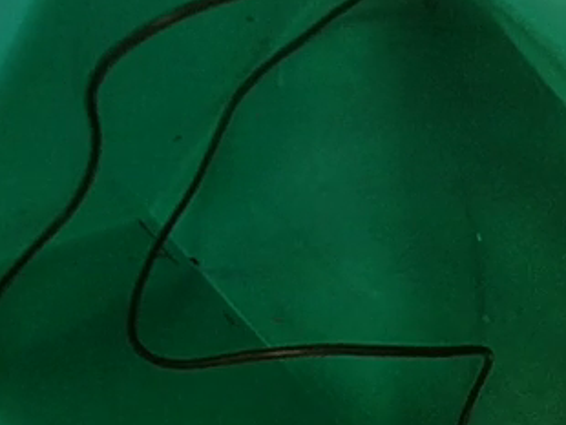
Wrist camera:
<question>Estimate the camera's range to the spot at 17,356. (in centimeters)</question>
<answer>11 centimeters</answer>
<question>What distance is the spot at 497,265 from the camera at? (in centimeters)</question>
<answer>13 centimeters</answer>
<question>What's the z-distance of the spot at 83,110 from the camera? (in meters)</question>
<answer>0.10 meters</answer>
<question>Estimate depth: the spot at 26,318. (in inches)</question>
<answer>5 inches</answer>
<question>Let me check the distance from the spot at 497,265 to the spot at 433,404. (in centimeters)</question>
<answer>4 centimeters</answer>
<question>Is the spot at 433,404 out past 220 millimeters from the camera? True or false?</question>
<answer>false</answer>
